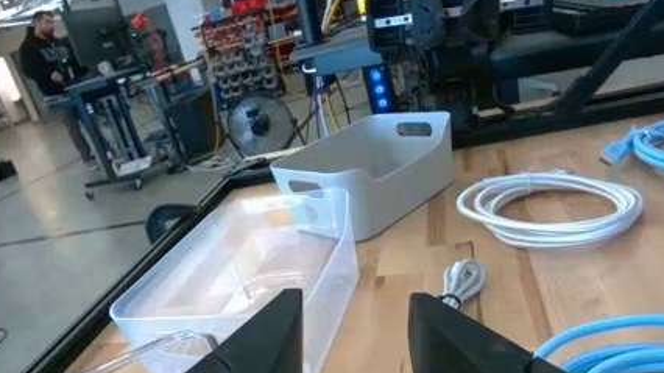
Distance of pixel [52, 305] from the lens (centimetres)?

229.0 centimetres

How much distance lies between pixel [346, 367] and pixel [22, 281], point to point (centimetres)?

292.2 centimetres

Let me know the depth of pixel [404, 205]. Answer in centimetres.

49.7 centimetres

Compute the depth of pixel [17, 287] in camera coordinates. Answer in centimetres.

259.7 centimetres

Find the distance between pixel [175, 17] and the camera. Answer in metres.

4.108 metres

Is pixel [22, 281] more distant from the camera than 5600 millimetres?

No

